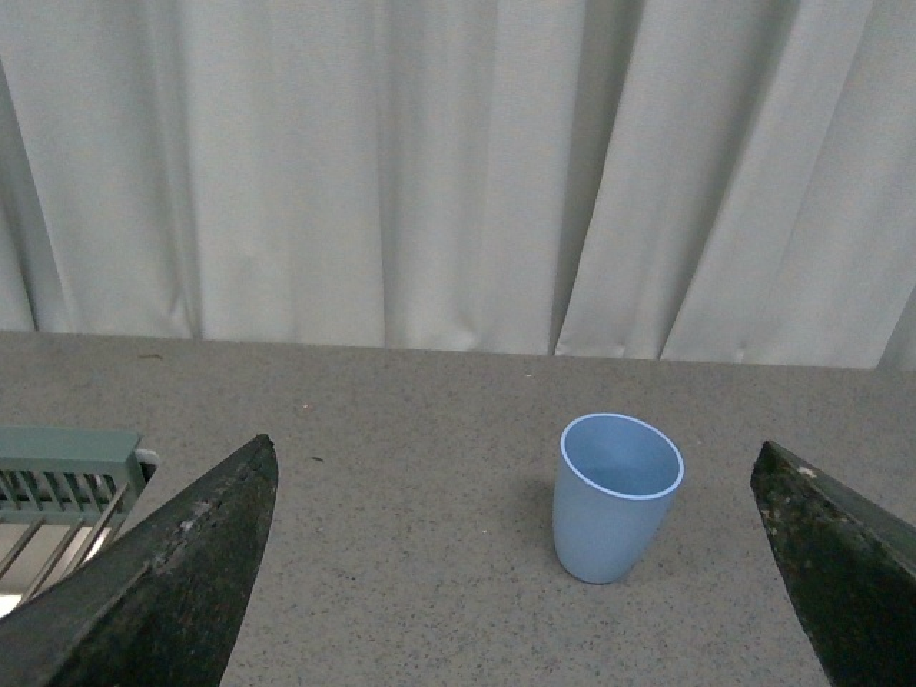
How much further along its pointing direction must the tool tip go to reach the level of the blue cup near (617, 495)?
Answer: 171 mm
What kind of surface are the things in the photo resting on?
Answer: They rest on a flat, speckled grey-brown surface.
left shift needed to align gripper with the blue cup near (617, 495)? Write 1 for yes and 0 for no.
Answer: 0
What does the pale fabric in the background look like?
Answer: Plain, with soft vertical folds
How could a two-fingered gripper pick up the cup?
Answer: Grip it gently by its sides, or pinch its rim
